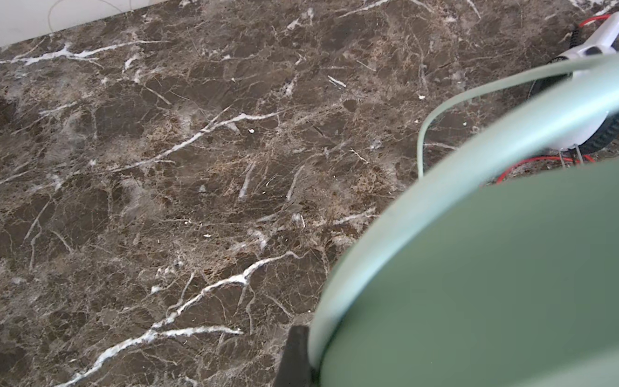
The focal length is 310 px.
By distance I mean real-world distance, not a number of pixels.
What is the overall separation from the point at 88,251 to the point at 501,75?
19.99 inches

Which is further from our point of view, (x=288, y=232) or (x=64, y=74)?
(x=64, y=74)

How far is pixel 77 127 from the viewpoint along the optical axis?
1.269 ft

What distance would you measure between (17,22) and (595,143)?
682 millimetres

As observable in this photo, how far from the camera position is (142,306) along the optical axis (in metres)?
0.332

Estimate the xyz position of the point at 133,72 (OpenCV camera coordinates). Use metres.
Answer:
(-0.227, -0.147, 0.400)

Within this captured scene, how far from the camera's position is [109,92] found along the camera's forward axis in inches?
15.56

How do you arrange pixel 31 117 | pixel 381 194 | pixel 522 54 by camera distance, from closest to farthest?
1. pixel 381 194
2. pixel 522 54
3. pixel 31 117

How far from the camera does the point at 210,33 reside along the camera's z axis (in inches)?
15.99

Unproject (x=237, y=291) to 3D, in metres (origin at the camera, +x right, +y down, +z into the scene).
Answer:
(-0.072, 0.091, 0.329)

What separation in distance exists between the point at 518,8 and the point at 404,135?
233mm

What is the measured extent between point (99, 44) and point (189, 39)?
12.3cm

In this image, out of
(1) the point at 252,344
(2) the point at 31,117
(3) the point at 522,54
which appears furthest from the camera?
(2) the point at 31,117

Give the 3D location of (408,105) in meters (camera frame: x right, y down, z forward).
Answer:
(0.118, -0.099, 0.363)

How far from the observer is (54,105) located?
0.396 meters

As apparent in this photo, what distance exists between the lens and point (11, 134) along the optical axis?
1.283 feet

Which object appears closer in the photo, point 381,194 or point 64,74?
point 381,194

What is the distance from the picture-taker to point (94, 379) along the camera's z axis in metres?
0.320

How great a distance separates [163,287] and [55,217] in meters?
0.151

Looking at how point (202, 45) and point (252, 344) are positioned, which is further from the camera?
point (202, 45)

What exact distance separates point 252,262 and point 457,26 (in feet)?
1.213

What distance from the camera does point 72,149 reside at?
1.246ft

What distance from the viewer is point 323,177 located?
1.147 ft
